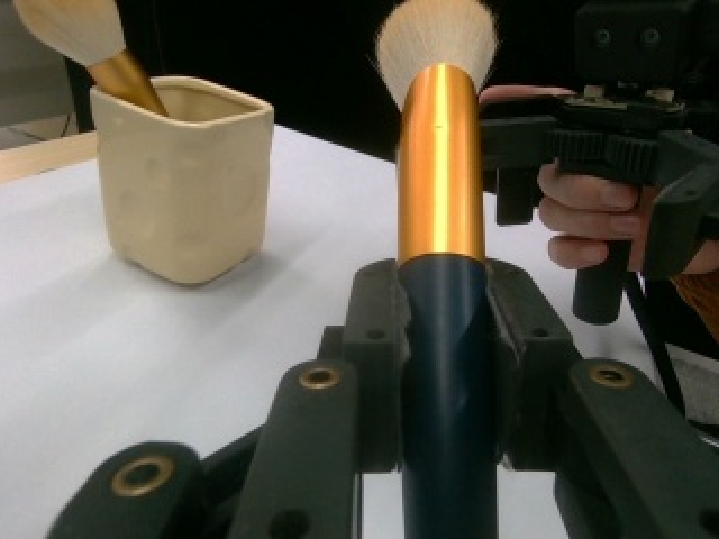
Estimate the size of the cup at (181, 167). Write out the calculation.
Actual size ≈ 13.6 cm
Edge pixels: (181, 77), (181, 281)
Apparent size = 281 - 77 = 204 px
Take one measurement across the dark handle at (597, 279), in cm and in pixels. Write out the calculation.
Actual size ≈ 2.4 cm
Edge pixels: (576, 276), (622, 284)
Apparent size = sqrt((622 - 576)^2 + (284 - 276)^2) = 47 px
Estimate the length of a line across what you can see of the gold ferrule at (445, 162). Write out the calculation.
Actual size ≈ 1.6 cm
Edge pixels: (398, 164), (479, 162)
Apparent size = sqrt((479 - 398)^2 + (164 - 162)^2) = 81 px
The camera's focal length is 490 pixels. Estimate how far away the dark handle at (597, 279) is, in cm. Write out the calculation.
Depth = focal length * actual size / apparent size = 490 * 2.4 / 47 = 25.0 cm
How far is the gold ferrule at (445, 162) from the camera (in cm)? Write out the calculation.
Depth = focal length * actual size / apparent size = 490 * 1.6 / 81 = 9.7 cm
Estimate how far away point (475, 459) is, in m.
0.074
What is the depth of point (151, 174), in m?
0.268
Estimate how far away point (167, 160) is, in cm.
26.2
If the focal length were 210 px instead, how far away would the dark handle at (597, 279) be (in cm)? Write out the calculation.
Depth = focal length * actual size / apparent size = 210 * 2.4 / 47 = 10.7 cm
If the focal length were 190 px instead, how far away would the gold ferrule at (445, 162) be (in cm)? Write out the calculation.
Depth = focal length * actual size / apparent size = 190 * 1.6 / 81 = 3.8 cm
